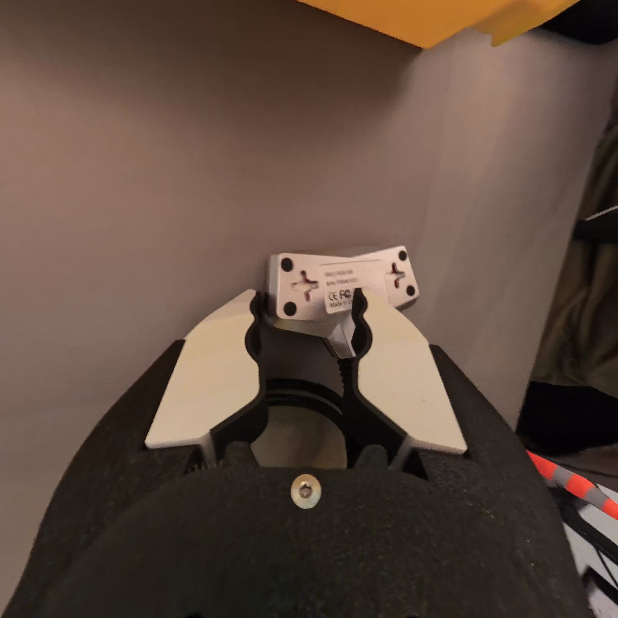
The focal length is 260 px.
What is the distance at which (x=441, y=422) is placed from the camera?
0.066m

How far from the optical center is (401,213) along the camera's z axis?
6.82 inches

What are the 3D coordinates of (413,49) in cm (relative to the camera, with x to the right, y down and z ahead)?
(5.8, -14.5, 14.5)

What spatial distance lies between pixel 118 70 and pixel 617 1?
12.01 inches

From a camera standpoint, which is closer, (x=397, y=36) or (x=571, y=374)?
(x=397, y=36)

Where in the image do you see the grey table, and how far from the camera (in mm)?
(167, 200), 121 mm

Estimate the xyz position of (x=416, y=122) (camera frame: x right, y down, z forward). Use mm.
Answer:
(66, -114, 158)

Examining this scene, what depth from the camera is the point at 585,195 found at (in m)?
0.307

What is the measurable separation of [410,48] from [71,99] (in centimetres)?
16.7

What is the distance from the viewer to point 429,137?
0.165m

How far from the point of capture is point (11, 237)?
0.104 m

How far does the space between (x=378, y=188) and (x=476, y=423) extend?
5.55 inches

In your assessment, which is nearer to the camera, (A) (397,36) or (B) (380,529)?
(B) (380,529)

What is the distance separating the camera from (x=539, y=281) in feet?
0.847

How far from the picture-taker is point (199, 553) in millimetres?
42

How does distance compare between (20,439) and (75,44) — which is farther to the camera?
(20,439)

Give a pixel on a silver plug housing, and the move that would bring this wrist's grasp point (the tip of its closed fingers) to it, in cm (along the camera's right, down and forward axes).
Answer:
[339, 342], offset (1.9, 2.8, 0.5)

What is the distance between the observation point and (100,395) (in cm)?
13.4

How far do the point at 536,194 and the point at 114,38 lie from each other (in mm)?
293
